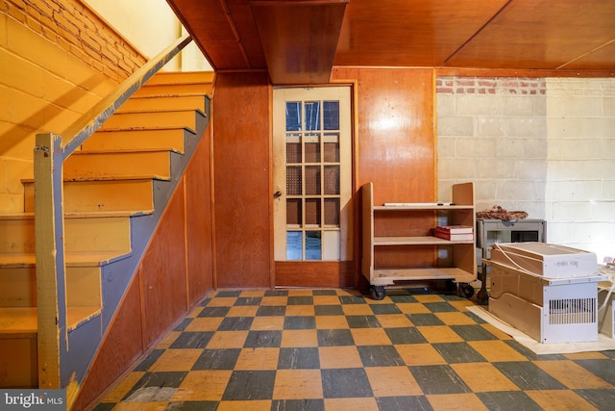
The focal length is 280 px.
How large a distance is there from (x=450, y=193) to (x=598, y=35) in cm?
171

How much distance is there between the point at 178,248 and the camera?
2.05 meters

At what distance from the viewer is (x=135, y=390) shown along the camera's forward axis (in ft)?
4.36

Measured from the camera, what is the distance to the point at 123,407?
122 centimetres

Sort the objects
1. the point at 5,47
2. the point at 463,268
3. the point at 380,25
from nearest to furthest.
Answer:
the point at 5,47 < the point at 380,25 < the point at 463,268

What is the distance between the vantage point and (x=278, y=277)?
283 cm

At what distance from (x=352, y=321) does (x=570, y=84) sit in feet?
11.0

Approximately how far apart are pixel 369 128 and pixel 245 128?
4.11 feet

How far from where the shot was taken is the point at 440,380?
1.38 meters

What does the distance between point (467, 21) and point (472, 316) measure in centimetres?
225

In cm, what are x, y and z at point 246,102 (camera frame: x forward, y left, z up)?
(278, 61, 103)

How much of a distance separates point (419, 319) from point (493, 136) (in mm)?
2071

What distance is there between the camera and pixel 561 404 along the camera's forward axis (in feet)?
3.99

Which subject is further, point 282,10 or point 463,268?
point 463,268

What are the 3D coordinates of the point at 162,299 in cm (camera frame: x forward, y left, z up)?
(184, 96, -63)

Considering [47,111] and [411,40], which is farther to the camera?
[411,40]

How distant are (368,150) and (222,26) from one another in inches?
65.2

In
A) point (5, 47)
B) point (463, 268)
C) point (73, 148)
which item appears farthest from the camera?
point (463, 268)

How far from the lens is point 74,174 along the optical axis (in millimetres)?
1844

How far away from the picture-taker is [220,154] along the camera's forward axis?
278cm

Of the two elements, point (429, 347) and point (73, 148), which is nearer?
point (73, 148)

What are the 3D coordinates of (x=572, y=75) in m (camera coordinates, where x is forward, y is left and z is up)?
(2.91, -2.78, 1.36)

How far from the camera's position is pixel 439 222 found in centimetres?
284
